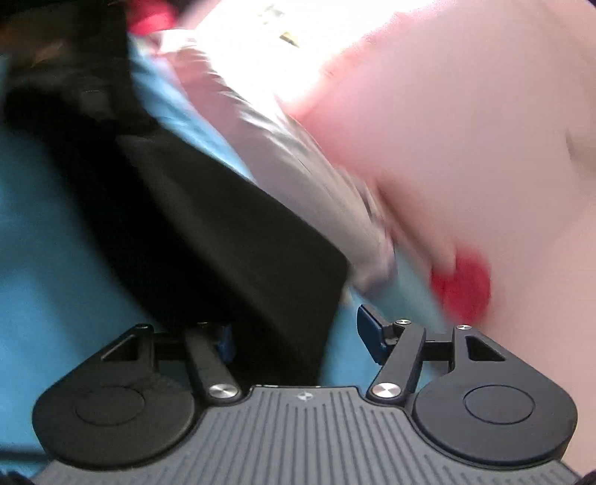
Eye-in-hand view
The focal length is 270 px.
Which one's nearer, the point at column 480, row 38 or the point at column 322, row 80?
The point at column 480, row 38.

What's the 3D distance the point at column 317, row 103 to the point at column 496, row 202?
About 39.1 in.

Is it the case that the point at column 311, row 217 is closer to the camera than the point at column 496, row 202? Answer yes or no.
Yes.

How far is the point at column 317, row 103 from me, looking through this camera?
About 51.5 in.

